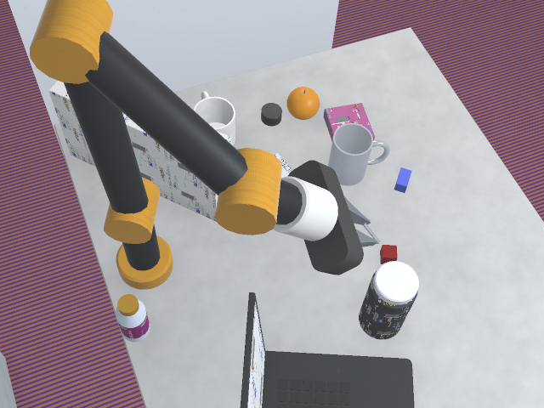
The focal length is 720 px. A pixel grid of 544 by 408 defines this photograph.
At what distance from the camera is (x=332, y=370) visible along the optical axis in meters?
1.114

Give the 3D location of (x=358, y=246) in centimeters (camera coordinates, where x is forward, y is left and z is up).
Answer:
(91.5, -11.0, -5.5)

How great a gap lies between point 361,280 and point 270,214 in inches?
18.44

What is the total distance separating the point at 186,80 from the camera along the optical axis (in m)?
1.896

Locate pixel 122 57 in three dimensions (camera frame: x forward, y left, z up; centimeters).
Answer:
(75.0, 15.4, 15.2)

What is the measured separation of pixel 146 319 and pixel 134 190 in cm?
23.5

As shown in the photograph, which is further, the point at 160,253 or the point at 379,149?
the point at 379,149

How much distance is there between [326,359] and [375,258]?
0.206 meters

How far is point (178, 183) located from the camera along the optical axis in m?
1.211

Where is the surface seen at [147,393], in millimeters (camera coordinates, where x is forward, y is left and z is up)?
(1098, 189, -287)

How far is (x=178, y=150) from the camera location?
77.6cm

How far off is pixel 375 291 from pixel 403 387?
170mm

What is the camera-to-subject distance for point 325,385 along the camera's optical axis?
1.101 meters

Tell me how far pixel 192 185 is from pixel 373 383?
0.432 meters

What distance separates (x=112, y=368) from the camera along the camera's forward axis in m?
2.075

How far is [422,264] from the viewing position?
1.230m

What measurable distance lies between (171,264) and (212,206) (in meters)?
0.120

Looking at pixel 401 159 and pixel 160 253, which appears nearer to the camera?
pixel 160 253

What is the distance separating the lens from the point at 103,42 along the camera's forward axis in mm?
743

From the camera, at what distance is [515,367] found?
1.139 m
